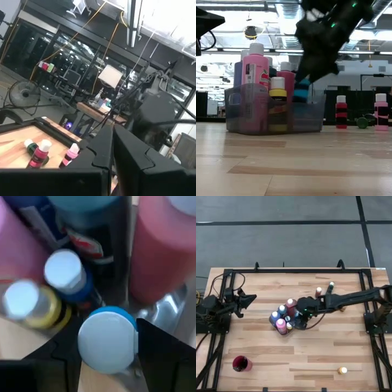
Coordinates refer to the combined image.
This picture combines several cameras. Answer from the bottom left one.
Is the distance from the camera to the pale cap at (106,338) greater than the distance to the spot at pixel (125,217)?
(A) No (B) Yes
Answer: A
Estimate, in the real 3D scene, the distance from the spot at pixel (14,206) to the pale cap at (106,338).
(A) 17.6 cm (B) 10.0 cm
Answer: B
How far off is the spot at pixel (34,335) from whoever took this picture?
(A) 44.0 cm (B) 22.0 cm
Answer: B
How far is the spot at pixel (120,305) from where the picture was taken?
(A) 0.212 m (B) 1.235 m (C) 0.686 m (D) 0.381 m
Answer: A
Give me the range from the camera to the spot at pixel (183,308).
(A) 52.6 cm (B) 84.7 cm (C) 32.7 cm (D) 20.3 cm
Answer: D
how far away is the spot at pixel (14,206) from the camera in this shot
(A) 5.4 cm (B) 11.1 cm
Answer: B
